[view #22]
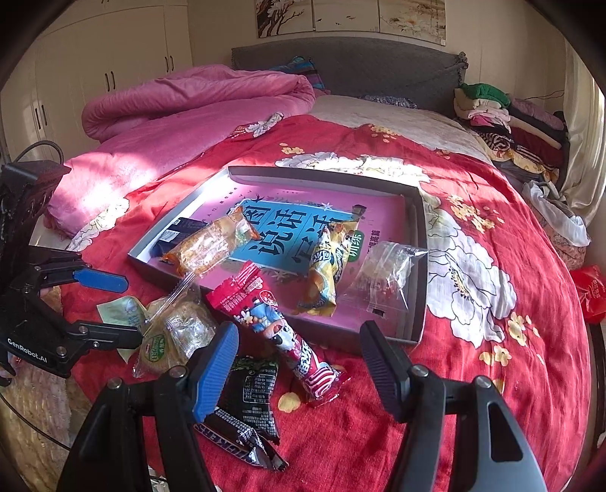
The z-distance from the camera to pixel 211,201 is 32.9 centimeters.
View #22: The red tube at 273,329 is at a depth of 13.8 centimeters.
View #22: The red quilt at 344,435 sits 12.5 centimeters from the camera.
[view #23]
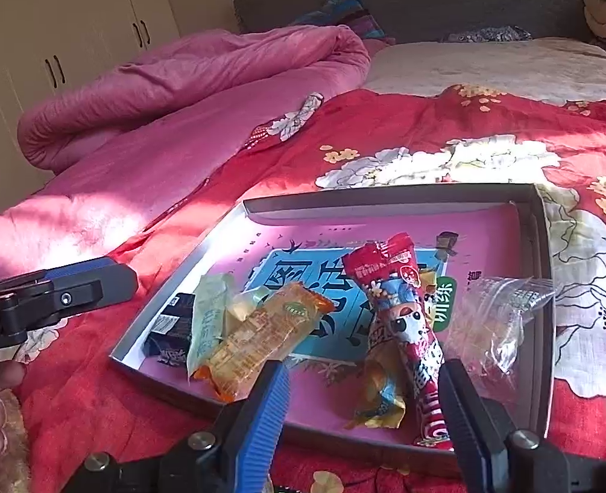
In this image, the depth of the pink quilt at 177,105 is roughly 80.5 centimeters.
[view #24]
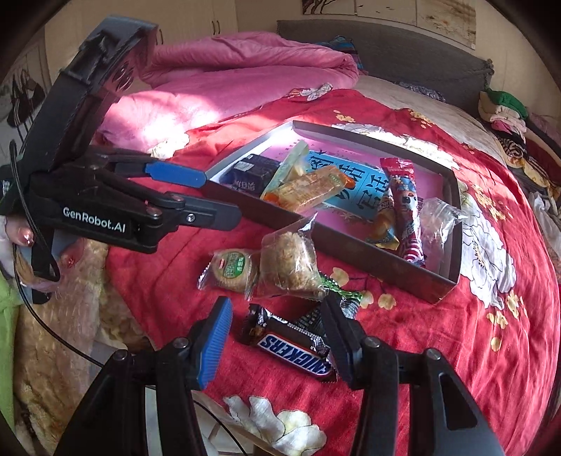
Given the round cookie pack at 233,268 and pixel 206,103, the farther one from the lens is pixel 206,103.
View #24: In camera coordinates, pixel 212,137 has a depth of 36.4 centimeters.
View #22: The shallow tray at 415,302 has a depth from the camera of 16.1 centimeters.
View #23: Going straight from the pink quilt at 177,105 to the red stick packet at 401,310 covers 81.4 centimeters.
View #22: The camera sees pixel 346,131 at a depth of 58.6 centimeters.
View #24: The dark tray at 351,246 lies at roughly 17.9 centimeters from the camera.
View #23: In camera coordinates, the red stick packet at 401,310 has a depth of 16.9 centimeters.
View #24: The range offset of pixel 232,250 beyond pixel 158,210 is 10.6 centimeters.
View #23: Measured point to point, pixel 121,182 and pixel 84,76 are 217.9 centimeters apart.
